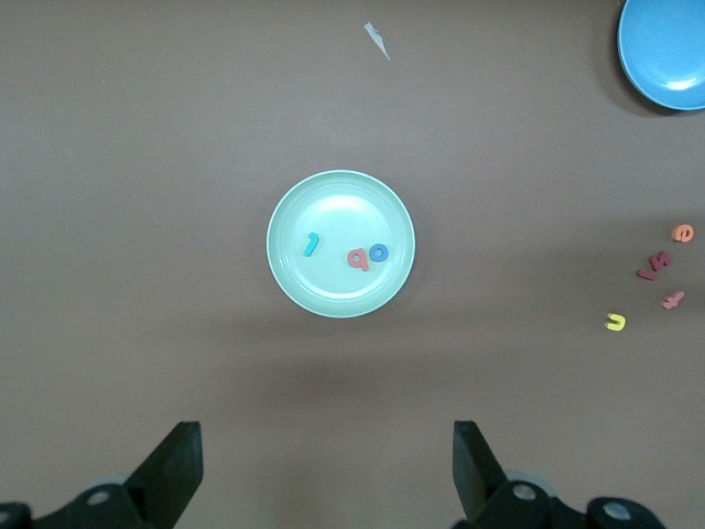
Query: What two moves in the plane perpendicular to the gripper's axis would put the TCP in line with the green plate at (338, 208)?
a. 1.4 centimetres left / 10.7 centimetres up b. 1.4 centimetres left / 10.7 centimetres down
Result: a
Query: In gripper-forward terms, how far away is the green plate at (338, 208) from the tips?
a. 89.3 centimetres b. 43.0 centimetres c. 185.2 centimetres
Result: b
